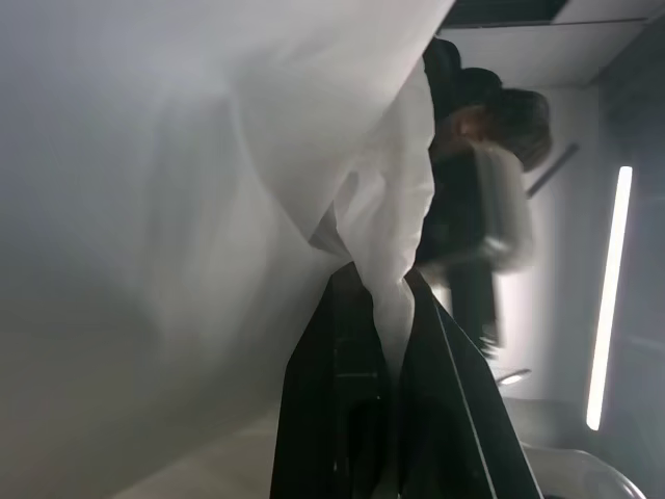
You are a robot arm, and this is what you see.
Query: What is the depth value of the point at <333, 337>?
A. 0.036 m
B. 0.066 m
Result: B
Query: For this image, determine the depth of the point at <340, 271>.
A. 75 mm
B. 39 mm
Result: A
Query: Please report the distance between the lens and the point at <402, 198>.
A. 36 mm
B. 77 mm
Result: B
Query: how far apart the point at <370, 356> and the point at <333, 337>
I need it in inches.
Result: 0.3 in
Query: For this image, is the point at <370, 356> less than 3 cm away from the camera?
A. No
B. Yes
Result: A
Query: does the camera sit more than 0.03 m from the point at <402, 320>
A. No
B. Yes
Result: B
